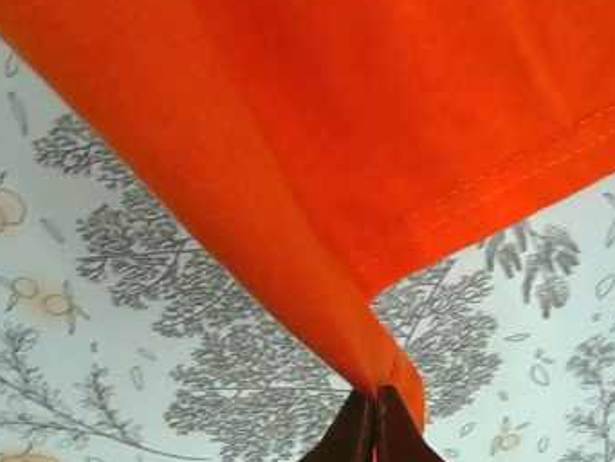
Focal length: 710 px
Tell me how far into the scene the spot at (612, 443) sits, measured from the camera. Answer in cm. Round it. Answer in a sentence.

In camera coordinates, the spot at (612, 443) has a depth of 25 centimeters.

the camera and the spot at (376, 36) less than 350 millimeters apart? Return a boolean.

true

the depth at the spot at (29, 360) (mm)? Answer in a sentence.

Looking through the camera, the spot at (29, 360) is about 205 millimeters away.

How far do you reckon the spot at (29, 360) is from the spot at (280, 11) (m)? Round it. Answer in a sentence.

The segment joining the spot at (29, 360) and the spot at (280, 11) has a length of 0.12 meters.

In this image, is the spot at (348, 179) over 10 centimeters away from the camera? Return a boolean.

true

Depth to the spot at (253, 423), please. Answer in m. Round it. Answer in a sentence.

Measured from the camera, the spot at (253, 423) is 0.23 meters away.

